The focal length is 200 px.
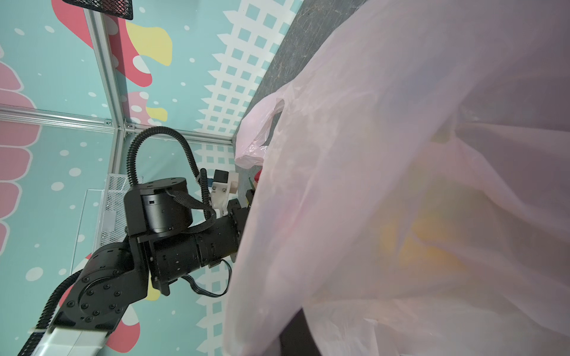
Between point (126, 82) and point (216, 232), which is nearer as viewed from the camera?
point (216, 232)

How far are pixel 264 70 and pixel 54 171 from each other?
2.399 ft

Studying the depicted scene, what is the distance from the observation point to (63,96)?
2.042 ft

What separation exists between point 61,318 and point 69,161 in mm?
668

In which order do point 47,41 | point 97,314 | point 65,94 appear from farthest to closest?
point 65,94
point 47,41
point 97,314

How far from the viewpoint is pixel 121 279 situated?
0.222 metres

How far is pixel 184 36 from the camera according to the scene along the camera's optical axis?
1.768ft

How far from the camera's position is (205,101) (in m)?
0.744

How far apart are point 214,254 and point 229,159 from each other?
0.701 meters

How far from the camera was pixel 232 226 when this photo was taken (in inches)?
11.69

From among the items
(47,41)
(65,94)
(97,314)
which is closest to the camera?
(97,314)

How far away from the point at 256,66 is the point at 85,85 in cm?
52.6

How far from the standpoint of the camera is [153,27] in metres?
0.507

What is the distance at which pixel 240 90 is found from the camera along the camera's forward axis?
2.385 feet

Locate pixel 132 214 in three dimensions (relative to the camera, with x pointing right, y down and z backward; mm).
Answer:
(-174, 48, -234)

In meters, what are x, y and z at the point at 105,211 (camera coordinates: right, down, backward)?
(-0.534, 0.116, -0.606)

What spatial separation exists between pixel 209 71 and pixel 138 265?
0.576 metres

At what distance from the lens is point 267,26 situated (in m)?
0.551

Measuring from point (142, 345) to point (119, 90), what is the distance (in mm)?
725

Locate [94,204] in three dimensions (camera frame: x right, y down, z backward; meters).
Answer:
(-0.597, 0.102, -0.638)

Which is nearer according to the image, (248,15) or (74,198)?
(248,15)

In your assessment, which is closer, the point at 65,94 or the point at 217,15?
the point at 217,15

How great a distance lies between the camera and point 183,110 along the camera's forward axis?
0.763 metres
